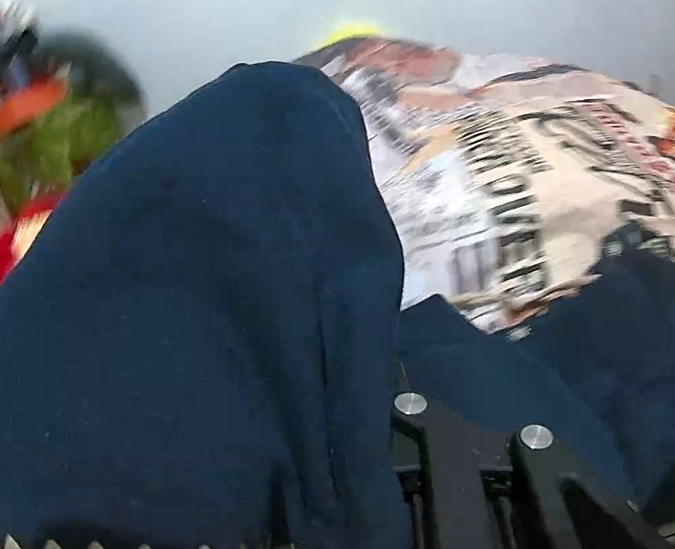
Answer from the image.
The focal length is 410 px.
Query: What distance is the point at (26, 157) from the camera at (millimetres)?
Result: Approximately 1103 mm.
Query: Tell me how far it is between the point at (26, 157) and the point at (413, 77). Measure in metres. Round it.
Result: Approximately 1.33 m.
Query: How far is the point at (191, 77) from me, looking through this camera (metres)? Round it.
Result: Approximately 1.37 m.
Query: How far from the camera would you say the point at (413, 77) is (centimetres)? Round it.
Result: Approximately 60 cm.
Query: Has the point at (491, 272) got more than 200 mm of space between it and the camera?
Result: Yes.
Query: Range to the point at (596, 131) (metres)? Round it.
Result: Approximately 0.40 m.
